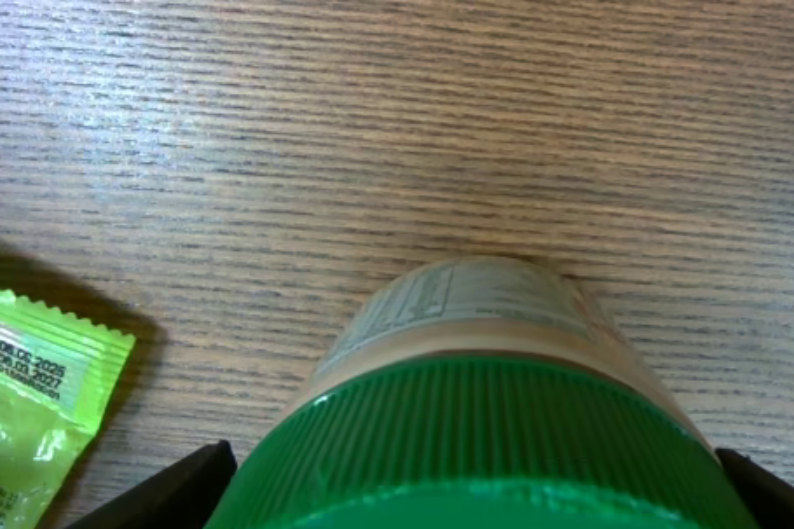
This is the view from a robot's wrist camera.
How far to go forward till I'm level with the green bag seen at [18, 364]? about 2.7 cm
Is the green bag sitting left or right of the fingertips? left
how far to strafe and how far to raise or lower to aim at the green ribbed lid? 0.1 cm right, then 3.7 cm up
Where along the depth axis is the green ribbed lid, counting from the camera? about 4.7 cm
